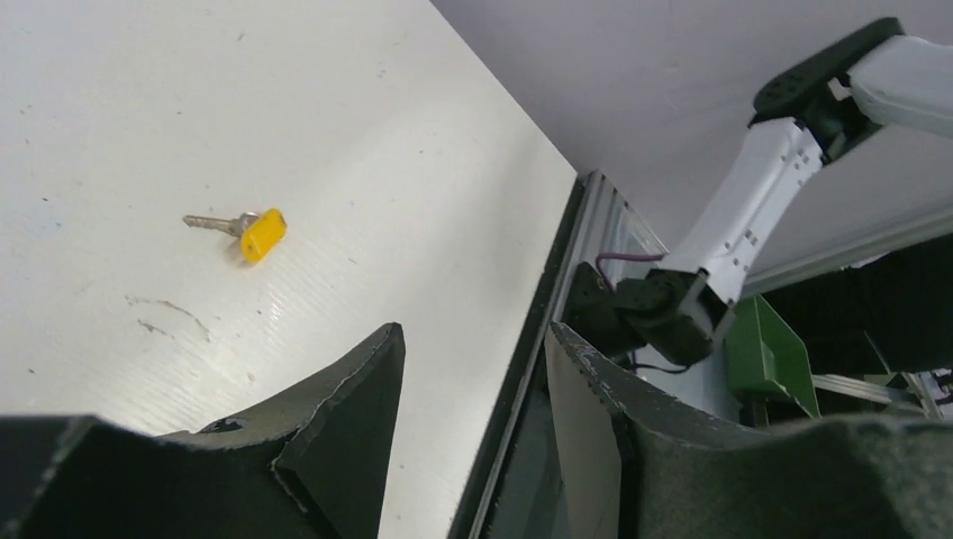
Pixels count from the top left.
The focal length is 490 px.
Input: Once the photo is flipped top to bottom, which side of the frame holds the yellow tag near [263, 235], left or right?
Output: left
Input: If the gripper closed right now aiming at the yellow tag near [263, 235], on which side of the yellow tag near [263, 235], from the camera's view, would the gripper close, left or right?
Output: right
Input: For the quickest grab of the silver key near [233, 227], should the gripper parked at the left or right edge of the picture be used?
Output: left
